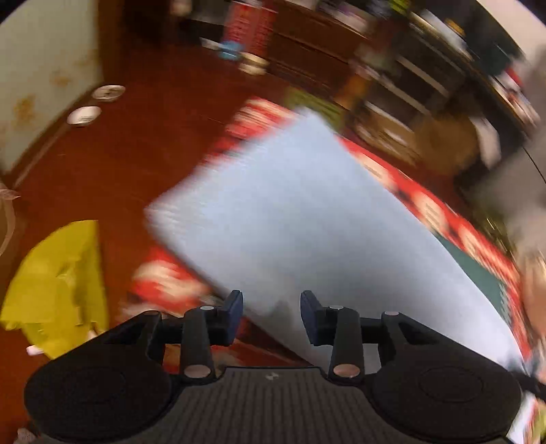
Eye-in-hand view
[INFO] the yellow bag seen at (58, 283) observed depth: 16 inches
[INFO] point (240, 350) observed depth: 8 inches
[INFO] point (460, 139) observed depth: 45 inches
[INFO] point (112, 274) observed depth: 25 inches
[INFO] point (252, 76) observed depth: 51 inches
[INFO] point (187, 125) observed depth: 38 inches
